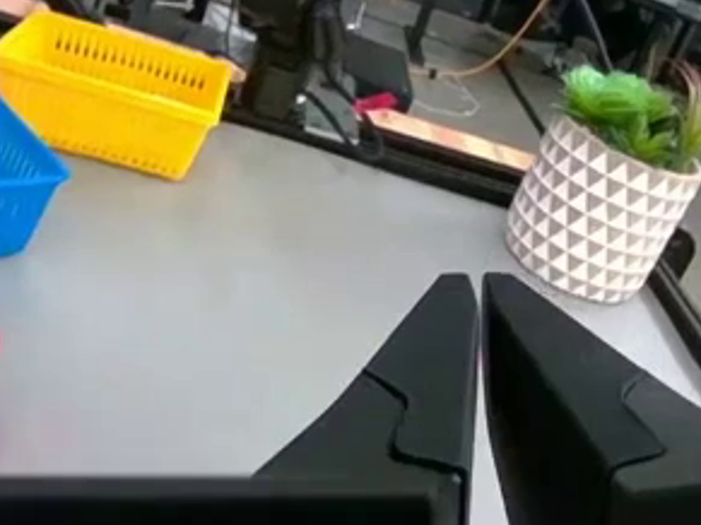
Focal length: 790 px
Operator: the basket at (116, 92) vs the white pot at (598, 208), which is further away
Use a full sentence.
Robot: Seen from the camera, of the basket at (116, 92) and the white pot at (598, 208) the further one is the white pot.
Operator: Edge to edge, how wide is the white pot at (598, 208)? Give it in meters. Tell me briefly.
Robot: For the white pot at (598, 208), the width is 0.125 meters.
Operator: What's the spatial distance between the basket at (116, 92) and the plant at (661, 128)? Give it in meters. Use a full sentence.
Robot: From the basket at (116, 92) to the plant at (661, 128) it is 0.404 meters.
